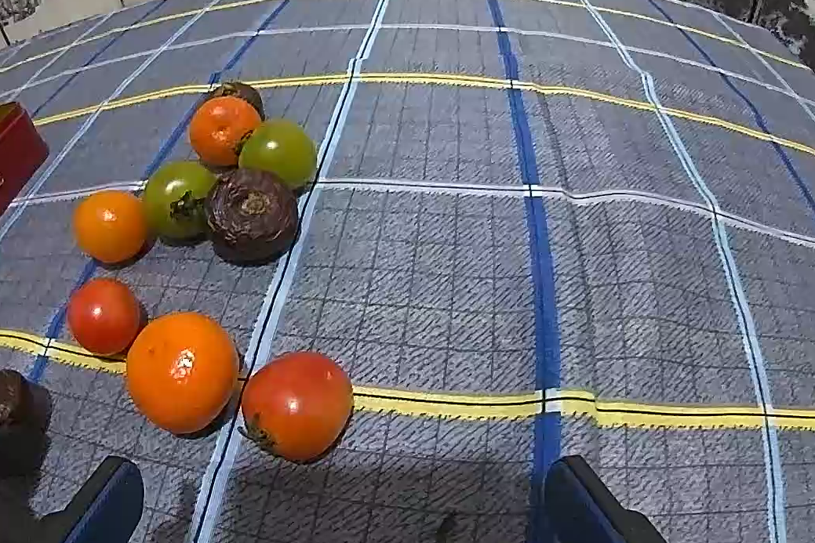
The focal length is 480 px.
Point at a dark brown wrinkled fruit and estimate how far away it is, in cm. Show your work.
Position in the image: (253, 214)
Edges: (208, 224), (296, 206)
Size in pixels = √((296 - 208)² + (224 - 206)²) = 90 px
Actual size ≈ 3.7 cm
Distance from the camera = focal length × actual size / size in pixels = 480 × 3.7 / 90 = 19.7 cm
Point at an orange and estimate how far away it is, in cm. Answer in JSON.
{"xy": [183, 363], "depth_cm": 14.1}
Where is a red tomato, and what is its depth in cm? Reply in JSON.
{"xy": [105, 316], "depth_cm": 16.8}
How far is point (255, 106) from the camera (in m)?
0.26
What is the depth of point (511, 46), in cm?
30.2
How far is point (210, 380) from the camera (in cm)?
14.3
